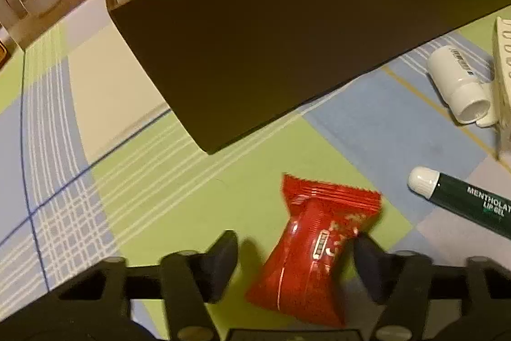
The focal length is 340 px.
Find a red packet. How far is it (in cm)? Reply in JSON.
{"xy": [295, 284], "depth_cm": 14.5}
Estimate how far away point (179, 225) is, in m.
0.192
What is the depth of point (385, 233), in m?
0.172
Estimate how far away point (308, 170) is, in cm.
19.7
